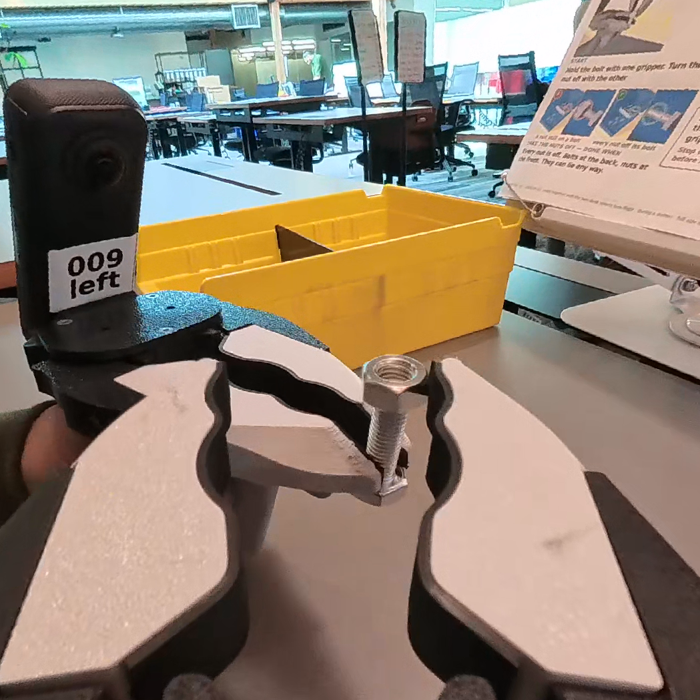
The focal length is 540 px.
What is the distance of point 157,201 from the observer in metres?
1.01

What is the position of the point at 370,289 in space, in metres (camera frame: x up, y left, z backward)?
(0.042, -0.014, -0.405)

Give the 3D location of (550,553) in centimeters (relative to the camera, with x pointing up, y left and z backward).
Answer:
(-3.0, -2.9, -7.6)

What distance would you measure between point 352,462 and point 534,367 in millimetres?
314

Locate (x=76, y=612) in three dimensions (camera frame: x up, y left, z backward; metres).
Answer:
(-0.034, 0.035, -0.064)

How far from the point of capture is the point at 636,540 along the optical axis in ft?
0.26

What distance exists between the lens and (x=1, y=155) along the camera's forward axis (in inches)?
100.50

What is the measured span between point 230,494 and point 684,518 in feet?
0.78

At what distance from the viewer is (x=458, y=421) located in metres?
0.10

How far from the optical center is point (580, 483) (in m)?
0.09

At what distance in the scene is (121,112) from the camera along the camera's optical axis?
189 millimetres

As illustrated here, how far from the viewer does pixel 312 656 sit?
20.9 centimetres

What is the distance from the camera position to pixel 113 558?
72 mm

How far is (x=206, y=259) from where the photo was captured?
534mm
